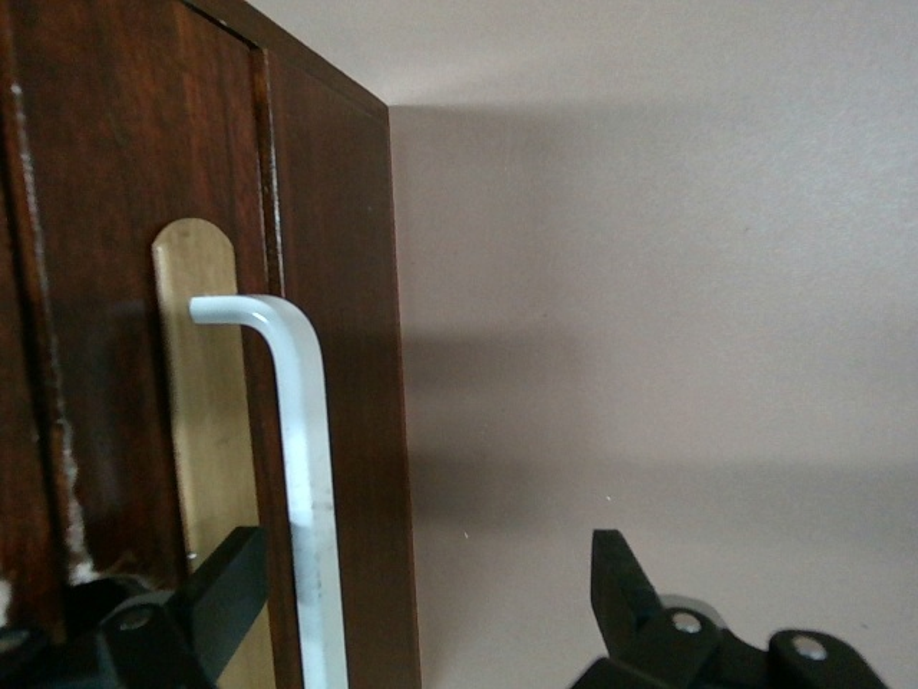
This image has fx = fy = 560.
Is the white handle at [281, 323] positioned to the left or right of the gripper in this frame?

left

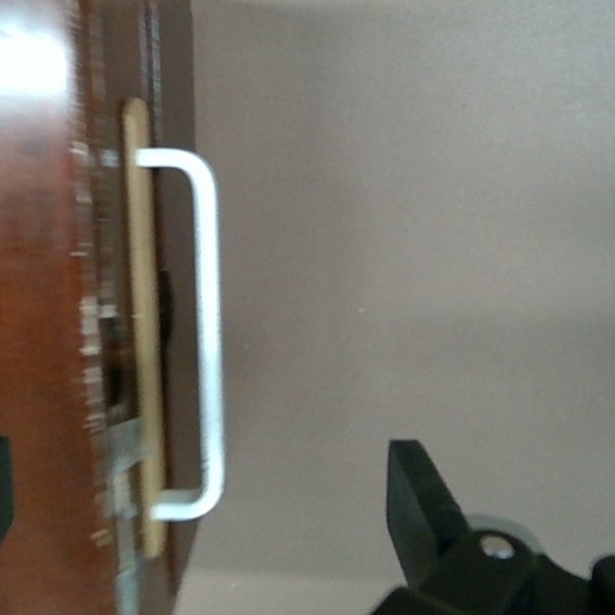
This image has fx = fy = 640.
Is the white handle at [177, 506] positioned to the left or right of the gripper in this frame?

left

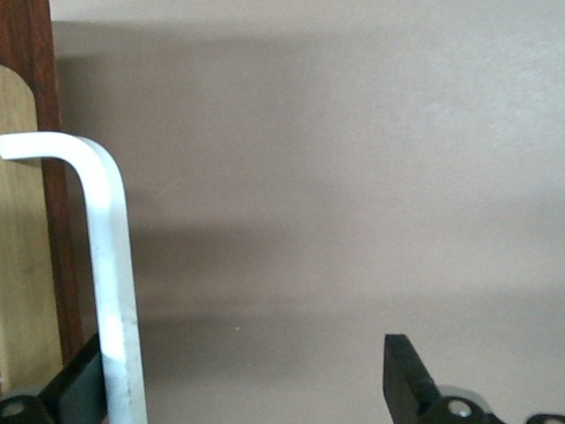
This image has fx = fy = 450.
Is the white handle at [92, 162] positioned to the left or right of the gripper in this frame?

left

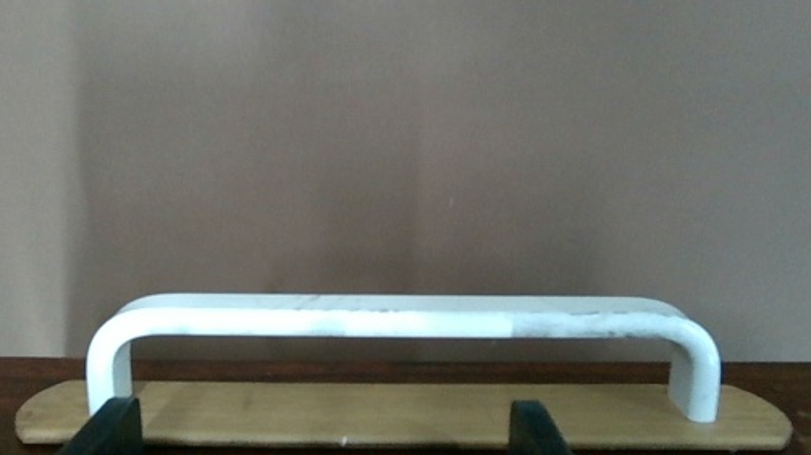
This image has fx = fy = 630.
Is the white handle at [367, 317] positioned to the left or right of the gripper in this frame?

right

